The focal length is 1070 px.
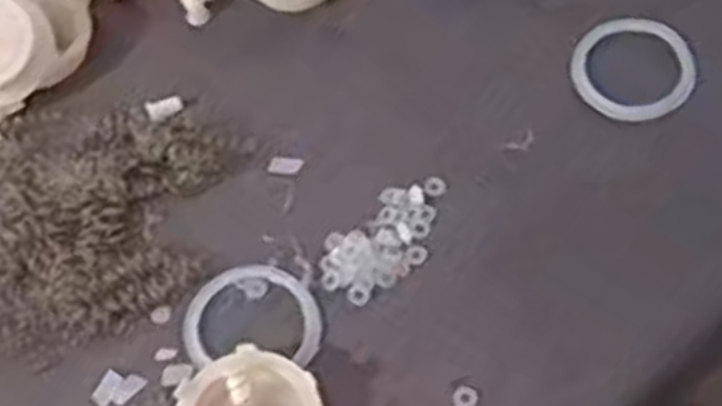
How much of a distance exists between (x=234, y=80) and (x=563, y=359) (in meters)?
0.213

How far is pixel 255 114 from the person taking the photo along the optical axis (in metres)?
0.521

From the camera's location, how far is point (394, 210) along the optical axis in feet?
1.603

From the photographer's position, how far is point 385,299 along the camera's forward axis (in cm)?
46.7

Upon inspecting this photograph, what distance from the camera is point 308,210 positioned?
0.496m

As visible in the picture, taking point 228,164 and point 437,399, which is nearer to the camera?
point 437,399

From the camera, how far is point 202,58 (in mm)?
545

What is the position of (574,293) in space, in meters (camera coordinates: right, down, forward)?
(0.092, 0.039, 0.461)

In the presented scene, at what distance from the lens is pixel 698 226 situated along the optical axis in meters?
0.471

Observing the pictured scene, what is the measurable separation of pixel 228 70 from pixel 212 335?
142 millimetres

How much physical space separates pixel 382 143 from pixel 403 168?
1.8cm

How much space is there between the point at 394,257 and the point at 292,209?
0.179 ft

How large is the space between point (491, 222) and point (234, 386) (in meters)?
0.135

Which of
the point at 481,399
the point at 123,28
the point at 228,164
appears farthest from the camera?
the point at 123,28

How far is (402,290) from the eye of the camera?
46.9 centimetres

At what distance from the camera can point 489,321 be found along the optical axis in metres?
0.459

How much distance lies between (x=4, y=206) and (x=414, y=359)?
203 millimetres

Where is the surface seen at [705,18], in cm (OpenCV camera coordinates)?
(17.5, -9.4, 53.5)

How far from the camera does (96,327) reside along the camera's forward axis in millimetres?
471

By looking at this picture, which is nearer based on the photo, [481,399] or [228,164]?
[481,399]

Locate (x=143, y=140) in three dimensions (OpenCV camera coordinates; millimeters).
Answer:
(-103, -30, 516)

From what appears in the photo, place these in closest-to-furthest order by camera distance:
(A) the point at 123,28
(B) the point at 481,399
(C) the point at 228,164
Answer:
(B) the point at 481,399 → (C) the point at 228,164 → (A) the point at 123,28

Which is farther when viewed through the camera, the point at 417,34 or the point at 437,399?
the point at 417,34
